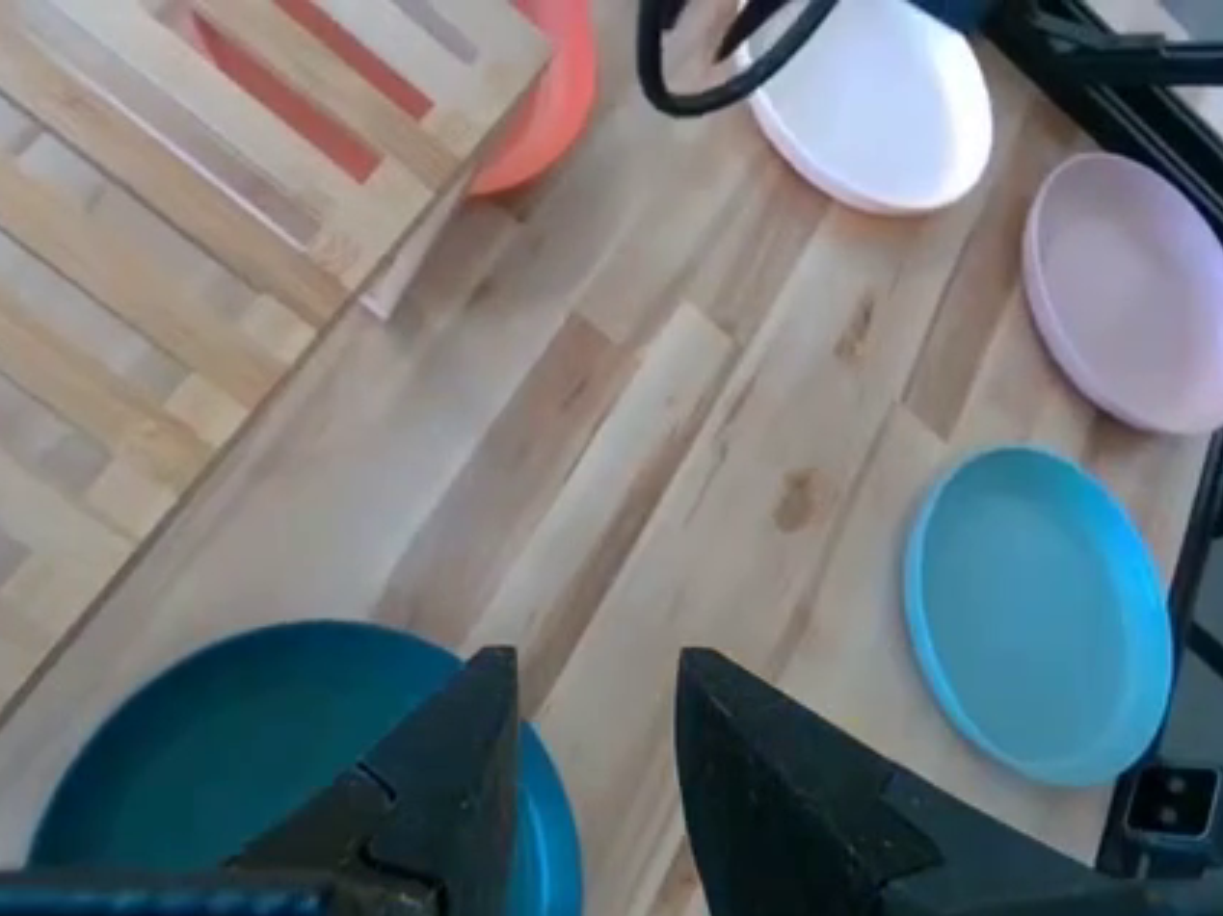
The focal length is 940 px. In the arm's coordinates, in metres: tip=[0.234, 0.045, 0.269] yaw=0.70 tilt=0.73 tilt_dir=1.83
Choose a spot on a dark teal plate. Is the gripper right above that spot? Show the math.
Dark teal plate: pixel (258, 781)
Spot straight below the gripper: (294, 780)
Gap right in the image ≈ -0.014 m
Gap up in the image ≈ -0.001 m
Image right, in the arm's axes = (cos(yaw), sin(yaw)) = (cos(0.70), sin(0.70)) = (0.765, 0.644)
Image up, in the arm's axes = (-sin(yaw), cos(yaw)) = (-0.644, 0.765)
Move = gap right * image right + gap up * image up = -0.014 * (0.765, 0.644) + (-0.001) * (-0.644, 0.765) = (-0.010, -0.010) m
New position = tip + move = (0.234, 0.045) + (-0.010, -0.010) = (0.224, 0.035) m
Distance to move = sqrt((-0.010)^2 + (-0.010)^2) = 0.014 m
Lined up (within 0.02 m)? 0.014 < 0.02, so yes
